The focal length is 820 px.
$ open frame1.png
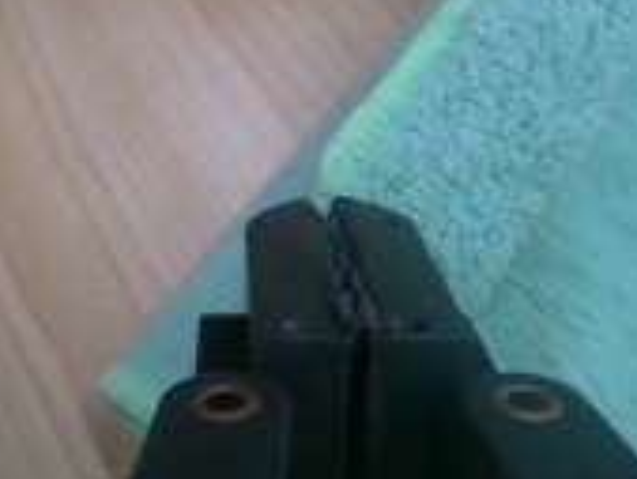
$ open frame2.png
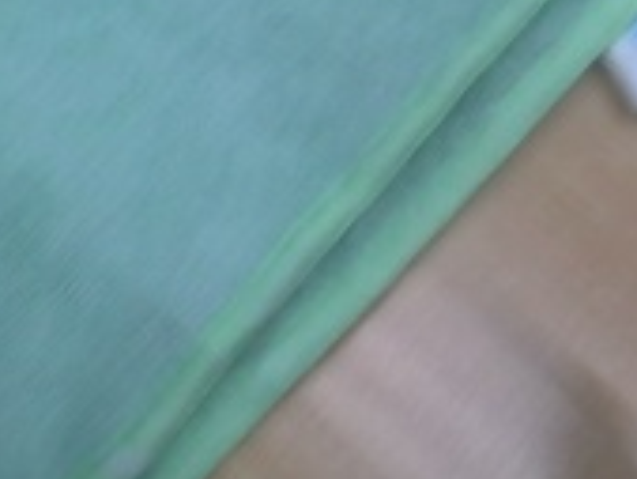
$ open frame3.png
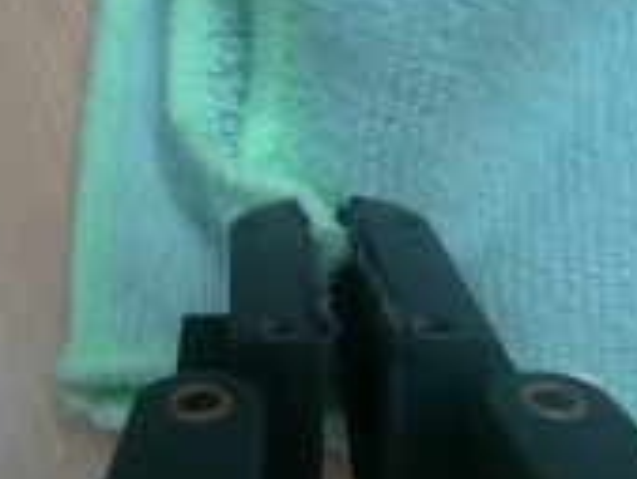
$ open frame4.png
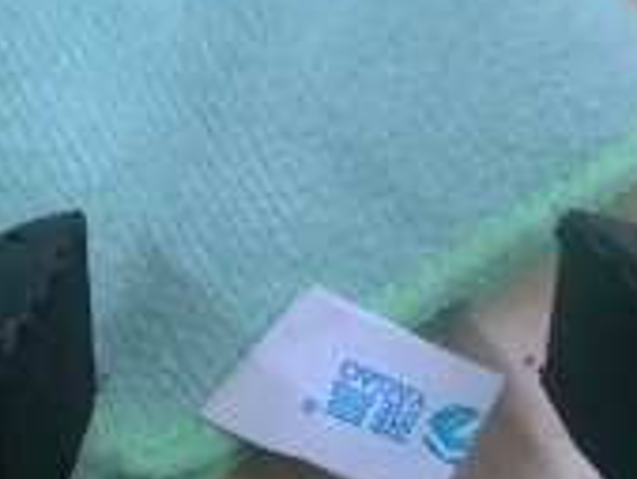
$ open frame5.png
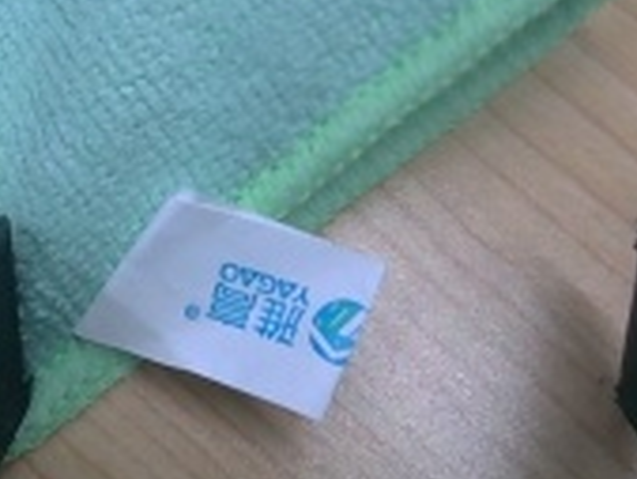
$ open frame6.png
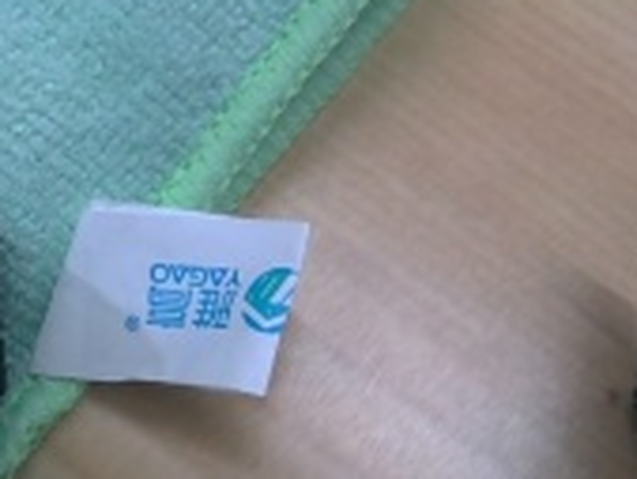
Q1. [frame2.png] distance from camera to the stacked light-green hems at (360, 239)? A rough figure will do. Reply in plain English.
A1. The image puts the stacked light-green hems at (360, 239) at a depth of 13 centimeters.

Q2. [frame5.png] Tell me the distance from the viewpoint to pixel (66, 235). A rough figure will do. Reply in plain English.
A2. The estimated depth of pixel (66, 235) from the camera is 9 centimeters.

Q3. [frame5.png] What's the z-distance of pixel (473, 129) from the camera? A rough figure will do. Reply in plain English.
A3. The camera sees pixel (473, 129) at a depth of 12 centimeters.

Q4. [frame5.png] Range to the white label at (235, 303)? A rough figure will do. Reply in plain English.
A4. Along the camera's viewing axis, the white label at (235, 303) is 9 centimeters out.

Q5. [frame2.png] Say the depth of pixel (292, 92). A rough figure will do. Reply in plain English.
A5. The camera sees pixel (292, 92) at a depth of 14 centimeters.

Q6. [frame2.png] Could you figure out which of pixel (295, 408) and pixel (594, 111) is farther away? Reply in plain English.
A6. Of pixel (295, 408) and pixel (594, 111), the more distant from the viewpoint is pixel (594, 111).

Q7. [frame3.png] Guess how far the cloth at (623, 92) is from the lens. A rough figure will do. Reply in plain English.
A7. The cloth at (623, 92) is at a depth of 12 centimeters.

